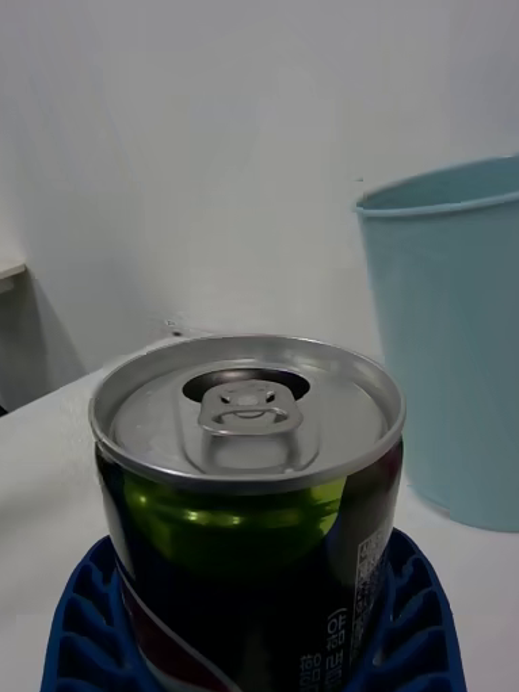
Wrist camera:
farther from camera: the point at (x=263, y=57) or the light blue bin located at (x=484, y=341)?
The point at (x=263, y=57).
Camera-to-point at (x=445, y=226) range?
28.1 cm.
Report the depth difference of the point at (x=14, y=452) with respect to the point at (x=328, y=64).
15.2 cm.
Are the camera and the point at (x=102, y=517) more than 90 cm apart?
No.
Is it the case that the point at (x=149, y=11) lies farther from the camera than the point at (x=26, y=202)?
No.
The point at (x=149, y=11) to the light blue bin located at (x=484, y=341), how far?
59.1 cm.
